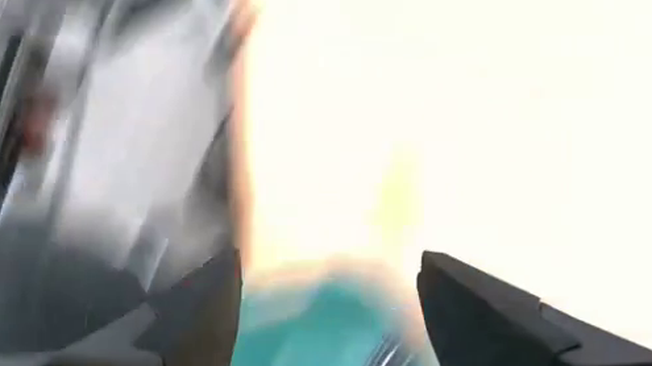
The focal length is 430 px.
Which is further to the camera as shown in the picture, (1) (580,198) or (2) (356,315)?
(2) (356,315)

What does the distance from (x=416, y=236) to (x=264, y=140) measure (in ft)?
0.700

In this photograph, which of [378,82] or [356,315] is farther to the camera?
[378,82]

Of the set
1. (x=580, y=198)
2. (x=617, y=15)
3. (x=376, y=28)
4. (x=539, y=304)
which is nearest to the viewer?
(x=539, y=304)

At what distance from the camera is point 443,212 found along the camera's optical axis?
1.190 ft

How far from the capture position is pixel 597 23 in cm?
36.4

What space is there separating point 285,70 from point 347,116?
0.119 meters

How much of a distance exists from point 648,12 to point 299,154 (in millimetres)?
316

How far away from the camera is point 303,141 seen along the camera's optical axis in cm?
46.0

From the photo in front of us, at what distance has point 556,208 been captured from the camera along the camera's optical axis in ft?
1.071

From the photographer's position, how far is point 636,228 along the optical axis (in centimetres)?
30.0

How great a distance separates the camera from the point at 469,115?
1.264ft

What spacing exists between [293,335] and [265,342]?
0.025 meters

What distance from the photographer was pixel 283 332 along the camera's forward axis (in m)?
0.378

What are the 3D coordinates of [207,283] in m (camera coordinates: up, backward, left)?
(-0.019, -0.080, 0.023)

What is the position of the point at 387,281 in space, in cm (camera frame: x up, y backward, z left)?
(-8.3, -36.2, -5.1)

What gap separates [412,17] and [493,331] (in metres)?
0.431

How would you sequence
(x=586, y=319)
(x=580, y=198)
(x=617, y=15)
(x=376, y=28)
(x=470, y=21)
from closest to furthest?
(x=586, y=319), (x=580, y=198), (x=617, y=15), (x=470, y=21), (x=376, y=28)

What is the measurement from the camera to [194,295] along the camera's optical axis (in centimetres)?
7.4

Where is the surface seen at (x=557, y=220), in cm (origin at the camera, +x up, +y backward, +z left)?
(-2.8, -32.3, -16.9)

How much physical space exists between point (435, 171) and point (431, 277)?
0.955ft

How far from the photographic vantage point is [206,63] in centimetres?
59.4

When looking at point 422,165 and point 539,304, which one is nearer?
point 539,304
